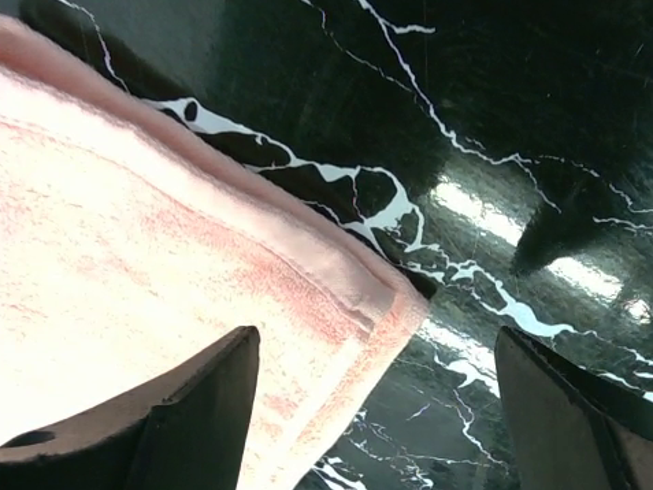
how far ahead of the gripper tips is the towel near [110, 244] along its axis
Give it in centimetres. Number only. 5.0
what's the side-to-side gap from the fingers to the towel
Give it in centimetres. left by 9.6
